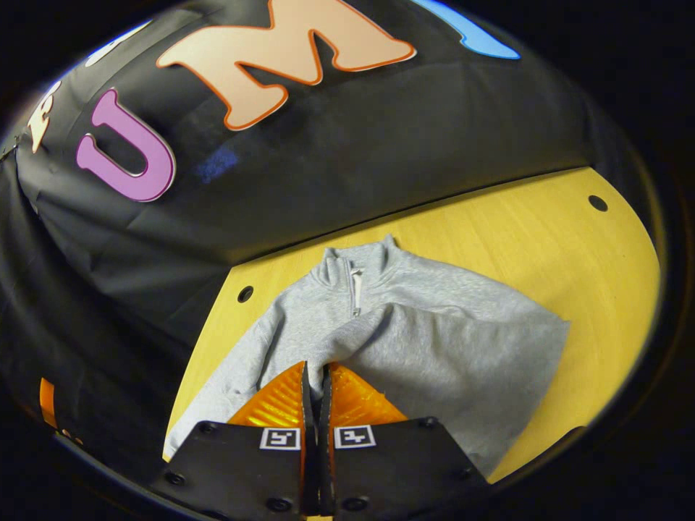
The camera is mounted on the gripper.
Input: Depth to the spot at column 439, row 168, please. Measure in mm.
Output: about 391mm
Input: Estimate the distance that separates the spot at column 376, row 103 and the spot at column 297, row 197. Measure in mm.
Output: about 263mm
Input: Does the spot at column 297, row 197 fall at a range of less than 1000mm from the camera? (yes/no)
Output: yes
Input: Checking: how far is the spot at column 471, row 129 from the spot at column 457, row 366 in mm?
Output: about 422mm
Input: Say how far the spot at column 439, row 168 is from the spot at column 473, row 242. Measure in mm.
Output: about 167mm
